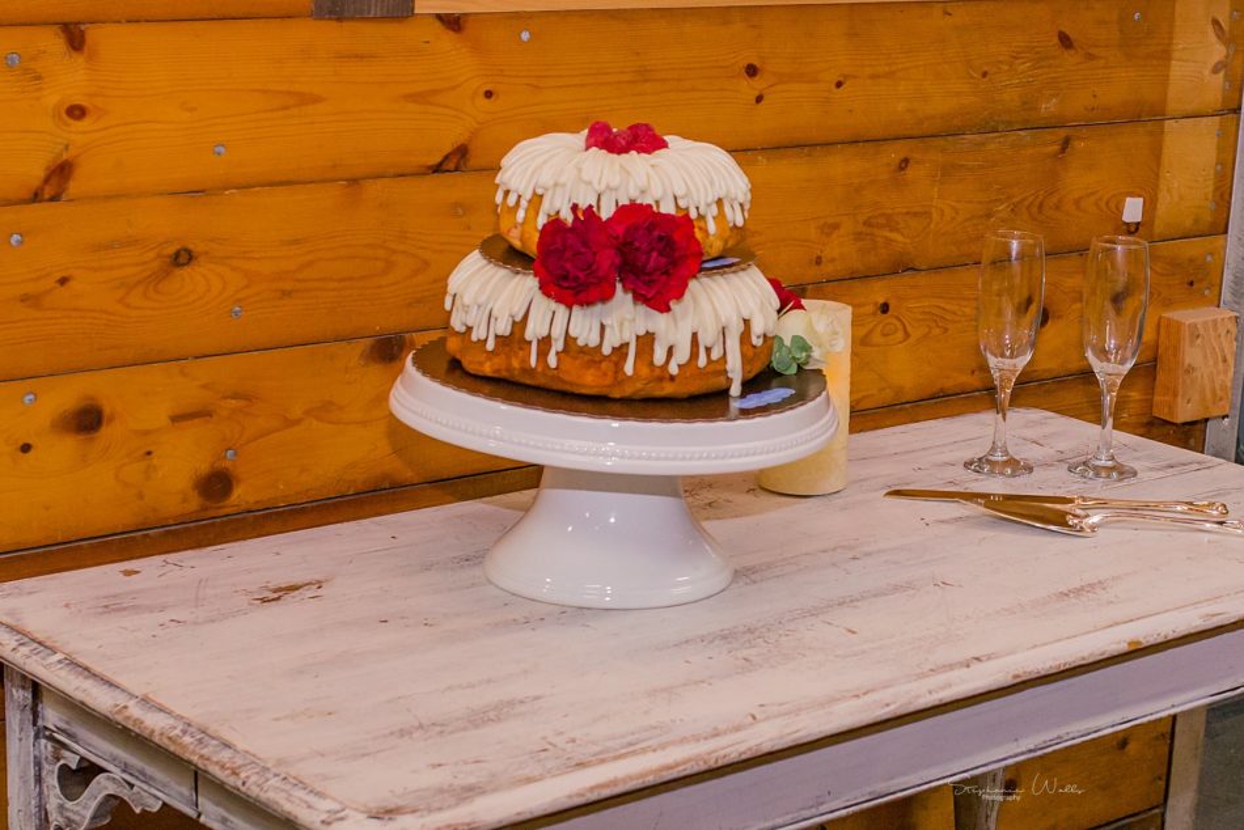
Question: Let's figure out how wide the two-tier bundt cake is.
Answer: approx. 0.23 m

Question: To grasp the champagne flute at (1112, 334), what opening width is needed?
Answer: approx. 0.05 m

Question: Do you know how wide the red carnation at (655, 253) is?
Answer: approx. 0.07 m

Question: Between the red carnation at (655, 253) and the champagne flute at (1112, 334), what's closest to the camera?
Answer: the red carnation

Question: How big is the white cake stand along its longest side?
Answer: approx. 0.33 m

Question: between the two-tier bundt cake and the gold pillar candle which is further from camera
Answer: the gold pillar candle

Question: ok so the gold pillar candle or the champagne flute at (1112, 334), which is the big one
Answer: the champagne flute

